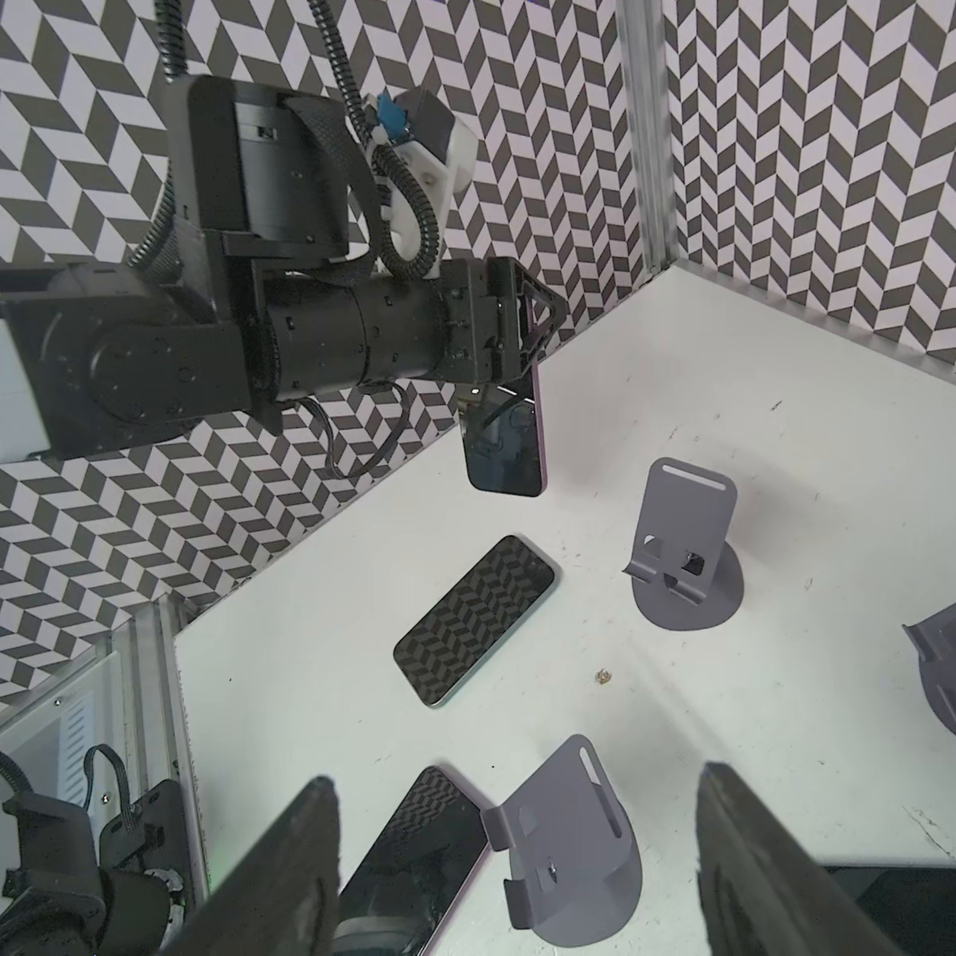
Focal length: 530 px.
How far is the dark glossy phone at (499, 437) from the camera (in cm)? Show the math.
True span: about 6.1 cm
Endpoints: (462, 442), (540, 433)
Span in pixels = sqrt((540 - 462)^2 + (442 - 433)^2) = 79 px
Depth = focal length * true span / span in pixels = 530 * 6.1 / 79 = 40.9 cm
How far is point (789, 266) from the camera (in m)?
0.544
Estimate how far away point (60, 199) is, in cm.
42.4
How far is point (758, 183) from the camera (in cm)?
52.6
